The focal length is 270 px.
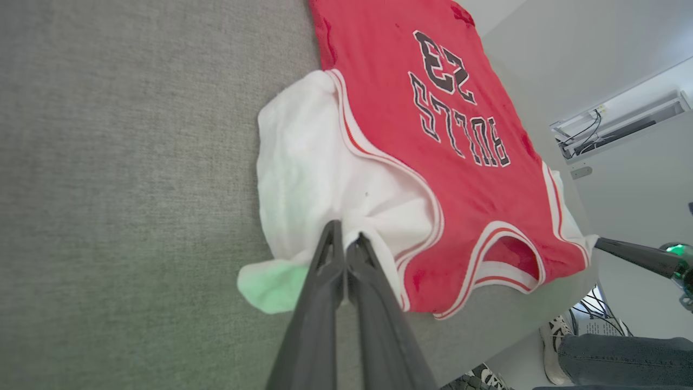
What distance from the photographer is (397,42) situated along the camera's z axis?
0.23 meters

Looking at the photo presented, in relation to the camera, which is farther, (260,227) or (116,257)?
(260,227)

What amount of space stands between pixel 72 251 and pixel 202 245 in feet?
0.15

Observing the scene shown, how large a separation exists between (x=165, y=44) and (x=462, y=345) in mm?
274

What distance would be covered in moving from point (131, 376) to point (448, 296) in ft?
0.55

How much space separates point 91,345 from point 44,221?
50mm

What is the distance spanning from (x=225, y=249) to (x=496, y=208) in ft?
0.71

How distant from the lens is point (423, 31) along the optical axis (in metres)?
0.27

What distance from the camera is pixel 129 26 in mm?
130

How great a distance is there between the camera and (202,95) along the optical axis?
0.14 meters

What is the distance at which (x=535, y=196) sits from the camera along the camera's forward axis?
28.8 cm

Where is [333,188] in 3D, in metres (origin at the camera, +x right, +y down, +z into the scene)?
(-0.005, 0.000, 0.120)

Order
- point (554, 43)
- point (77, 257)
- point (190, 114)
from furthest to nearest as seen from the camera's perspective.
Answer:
point (554, 43) > point (190, 114) > point (77, 257)

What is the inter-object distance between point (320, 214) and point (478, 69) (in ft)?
1.03

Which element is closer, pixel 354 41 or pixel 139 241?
pixel 139 241

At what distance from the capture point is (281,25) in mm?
181

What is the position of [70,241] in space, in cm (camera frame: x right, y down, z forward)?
(-10.6, 2.1, 9.9)

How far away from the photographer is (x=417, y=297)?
0.523 feet

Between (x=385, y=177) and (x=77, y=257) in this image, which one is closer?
(x=77, y=257)

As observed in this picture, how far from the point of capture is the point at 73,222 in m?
0.10

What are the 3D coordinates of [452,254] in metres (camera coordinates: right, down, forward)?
(0.074, 0.045, 0.180)

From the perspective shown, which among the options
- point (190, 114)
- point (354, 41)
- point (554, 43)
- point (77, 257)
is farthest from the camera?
point (554, 43)

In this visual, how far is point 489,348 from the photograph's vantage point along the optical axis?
21.4 cm
